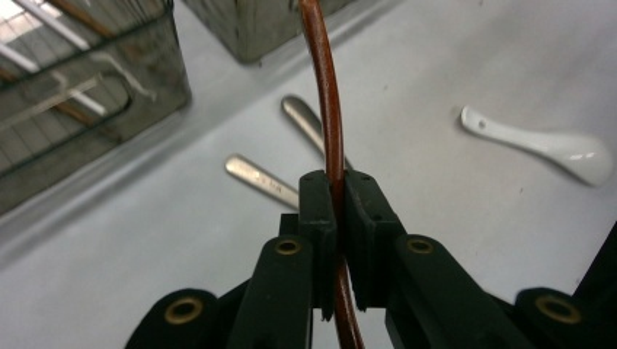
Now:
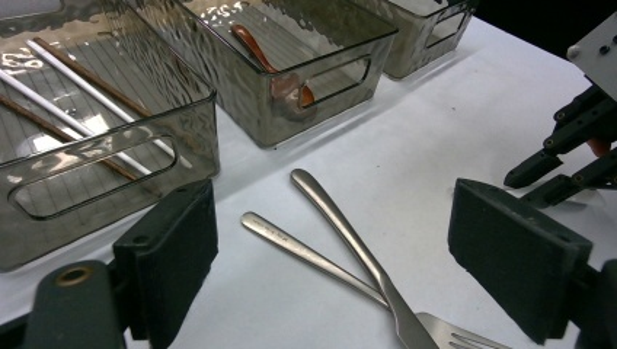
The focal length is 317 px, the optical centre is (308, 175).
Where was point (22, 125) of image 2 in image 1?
out of view
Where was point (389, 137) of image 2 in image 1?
[400, 45]
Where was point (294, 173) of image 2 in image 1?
[286, 102]
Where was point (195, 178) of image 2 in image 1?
[162, 111]
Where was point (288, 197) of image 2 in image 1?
[280, 132]
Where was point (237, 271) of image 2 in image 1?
[227, 227]
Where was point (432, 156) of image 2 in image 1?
[449, 72]
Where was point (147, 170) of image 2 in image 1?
[96, 103]
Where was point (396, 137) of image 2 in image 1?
[409, 45]
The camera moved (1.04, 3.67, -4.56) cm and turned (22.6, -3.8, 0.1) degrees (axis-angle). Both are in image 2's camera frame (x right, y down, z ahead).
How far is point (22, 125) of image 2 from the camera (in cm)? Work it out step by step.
Same point in image 1: out of view, so can't triangulate
Estimated depth ≈ 25.5 cm
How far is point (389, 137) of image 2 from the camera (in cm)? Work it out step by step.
Same point in image 1: (400, 45)
Lens distortion: small
Corrected for the turn = (400, 45) rotated by (-22.6, 3.8, -0.1) degrees = (415, 175)
Disparity in y = 175 − 137 = 38 px
Pixels from centre = 175 − 175 = 0 px
Depth = (focal length × move down − pixels from centre × move ahead) / disparity = (317 × 3.67 − 0 × (-4.56)) / 38 = (1163.39 − 0) / 38 = 1163.39 / 38 = 30.6 cm
